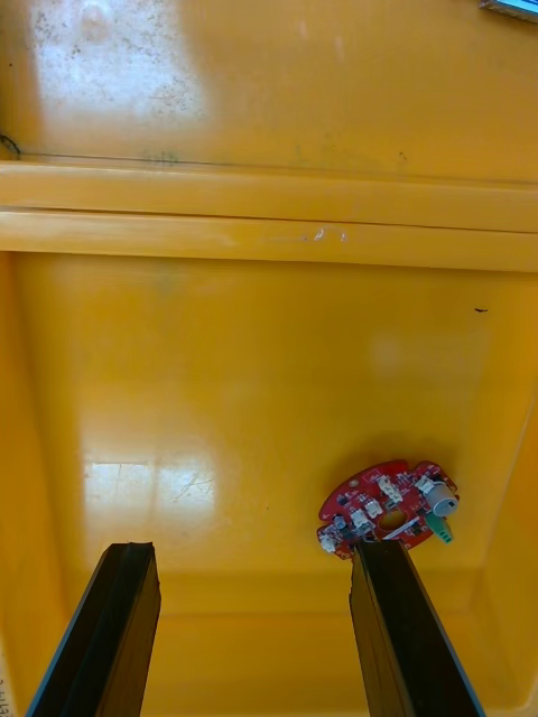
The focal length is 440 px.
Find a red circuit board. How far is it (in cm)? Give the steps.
Pixel: (387, 509)
Edge pixels: (318, 519), (458, 495)
Apparent span = sqrt((458 - 318)^2 + (519 - 495)^2) = 142 px
Actual span: about 8.9 cm
Distance = focal length * actual span / apparent span = 440 * 8.9 / 142 = 27.6 cm
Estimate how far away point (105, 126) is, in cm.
20.7
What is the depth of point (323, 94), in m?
0.206
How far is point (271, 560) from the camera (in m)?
0.306
